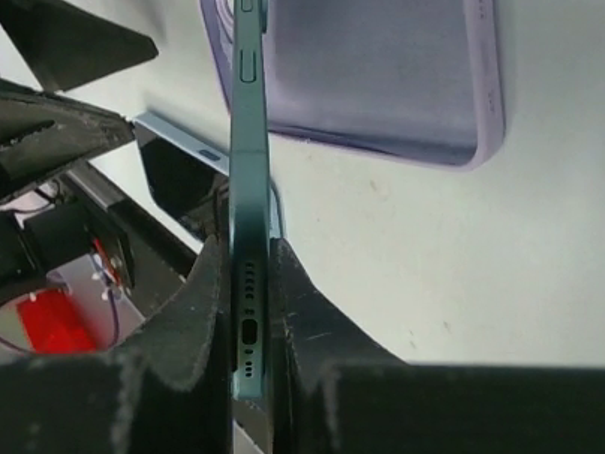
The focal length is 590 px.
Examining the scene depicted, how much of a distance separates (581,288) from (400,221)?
0.074 metres

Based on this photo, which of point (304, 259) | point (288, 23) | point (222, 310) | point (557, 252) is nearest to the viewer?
point (222, 310)

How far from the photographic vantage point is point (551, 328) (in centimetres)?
20.4

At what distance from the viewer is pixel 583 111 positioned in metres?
0.162

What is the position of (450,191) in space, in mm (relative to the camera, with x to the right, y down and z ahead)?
(52, -13, 212)

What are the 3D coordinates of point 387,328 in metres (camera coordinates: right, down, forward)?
(0.039, 0.047, 0.282)

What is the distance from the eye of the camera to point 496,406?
3.4 centimetres

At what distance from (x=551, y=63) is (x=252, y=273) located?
10.6 cm

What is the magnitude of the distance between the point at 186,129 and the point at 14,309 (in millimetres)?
761

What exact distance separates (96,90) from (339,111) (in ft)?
0.975

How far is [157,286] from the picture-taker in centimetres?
54.0

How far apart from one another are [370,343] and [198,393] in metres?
0.042

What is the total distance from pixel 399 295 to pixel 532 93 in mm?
117

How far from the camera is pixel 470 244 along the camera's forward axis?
21.6cm

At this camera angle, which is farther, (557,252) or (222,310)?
(557,252)

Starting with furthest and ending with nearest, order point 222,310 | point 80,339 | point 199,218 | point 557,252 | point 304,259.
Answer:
point 80,339
point 199,218
point 304,259
point 557,252
point 222,310

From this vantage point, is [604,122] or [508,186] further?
[508,186]

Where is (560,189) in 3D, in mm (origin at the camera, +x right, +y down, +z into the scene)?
(76, -11, 178)

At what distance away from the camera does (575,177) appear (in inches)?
6.77

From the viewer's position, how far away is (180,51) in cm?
32.6

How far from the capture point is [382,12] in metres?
0.200

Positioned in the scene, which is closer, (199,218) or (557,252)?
(557,252)

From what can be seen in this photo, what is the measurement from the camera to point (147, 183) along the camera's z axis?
461 mm
